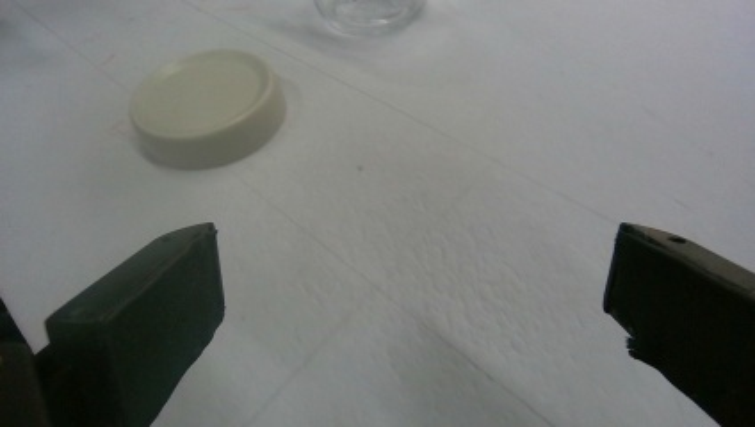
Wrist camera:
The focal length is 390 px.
What width must the gripper clear to close on the round cream lid? (in centimetres)
Around 7.9 cm.
